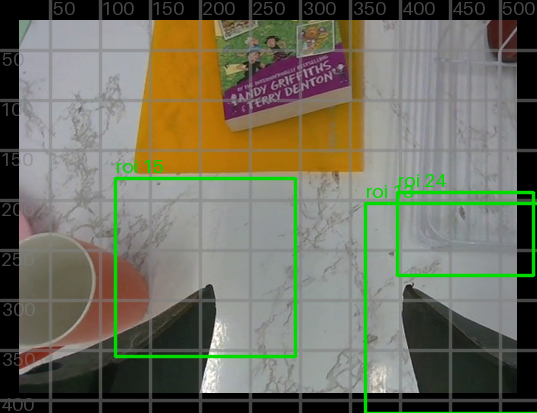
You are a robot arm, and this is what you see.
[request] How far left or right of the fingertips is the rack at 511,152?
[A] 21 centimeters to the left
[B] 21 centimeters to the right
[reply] B
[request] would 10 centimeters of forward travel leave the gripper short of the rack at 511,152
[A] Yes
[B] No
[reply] A
